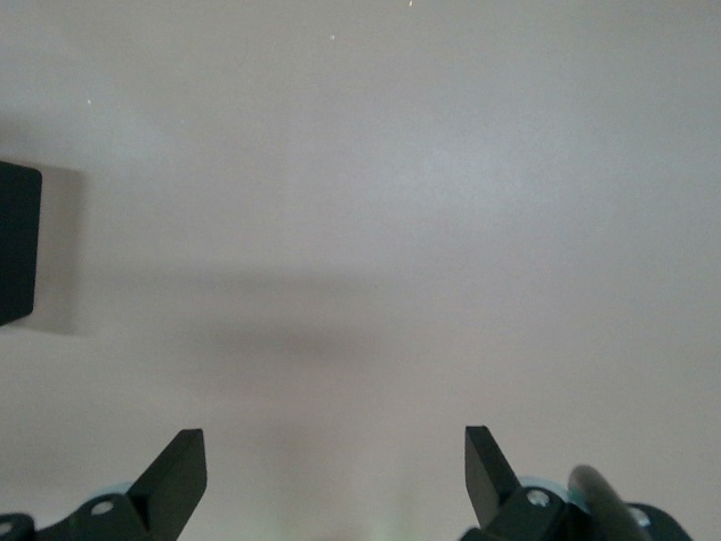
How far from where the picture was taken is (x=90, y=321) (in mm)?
681

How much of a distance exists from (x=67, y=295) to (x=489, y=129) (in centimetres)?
67.6

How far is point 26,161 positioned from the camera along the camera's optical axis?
2.157 feet

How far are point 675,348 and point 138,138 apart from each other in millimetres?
838

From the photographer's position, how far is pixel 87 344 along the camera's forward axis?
2.251 ft

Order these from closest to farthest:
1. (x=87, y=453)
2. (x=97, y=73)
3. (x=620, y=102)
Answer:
(x=620, y=102)
(x=97, y=73)
(x=87, y=453)

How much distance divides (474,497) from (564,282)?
555 mm

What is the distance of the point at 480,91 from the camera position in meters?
0.604

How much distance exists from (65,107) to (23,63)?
84mm

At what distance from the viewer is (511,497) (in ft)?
0.364

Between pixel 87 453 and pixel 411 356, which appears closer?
pixel 411 356

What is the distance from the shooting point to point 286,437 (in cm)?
68.3

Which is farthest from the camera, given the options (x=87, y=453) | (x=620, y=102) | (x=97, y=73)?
(x=87, y=453)

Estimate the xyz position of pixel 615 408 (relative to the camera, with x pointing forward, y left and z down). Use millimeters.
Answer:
(644, -378, 204)

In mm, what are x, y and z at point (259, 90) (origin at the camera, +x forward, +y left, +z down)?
(623, 142, -253)

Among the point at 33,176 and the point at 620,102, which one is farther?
the point at 33,176

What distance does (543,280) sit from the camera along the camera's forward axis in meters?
0.630

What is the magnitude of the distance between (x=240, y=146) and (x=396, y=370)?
39.8cm

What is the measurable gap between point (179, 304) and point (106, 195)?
0.633ft

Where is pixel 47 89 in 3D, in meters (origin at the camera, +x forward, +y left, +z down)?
(0.642, 0.455, -0.263)

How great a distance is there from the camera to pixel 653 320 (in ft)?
2.054

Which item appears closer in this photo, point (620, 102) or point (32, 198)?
point (620, 102)

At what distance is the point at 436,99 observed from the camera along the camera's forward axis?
60.9 cm
